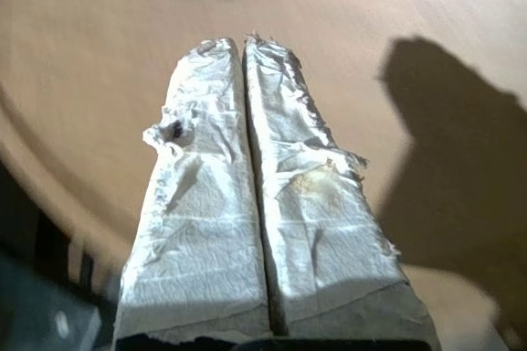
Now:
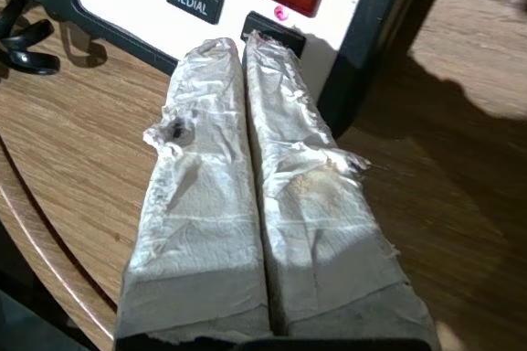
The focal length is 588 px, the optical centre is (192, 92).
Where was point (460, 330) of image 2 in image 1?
hidden
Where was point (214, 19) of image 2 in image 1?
out of view
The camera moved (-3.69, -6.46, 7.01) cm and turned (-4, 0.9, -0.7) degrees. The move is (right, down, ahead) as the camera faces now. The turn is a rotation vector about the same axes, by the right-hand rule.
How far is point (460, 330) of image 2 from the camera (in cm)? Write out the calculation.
In image 1: hidden, so can't triangulate
Depth by eye ≈ 16.3 cm
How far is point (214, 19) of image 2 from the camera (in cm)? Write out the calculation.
In image 1: out of view, so can't triangulate
Depth by eye ≈ 13.6 cm
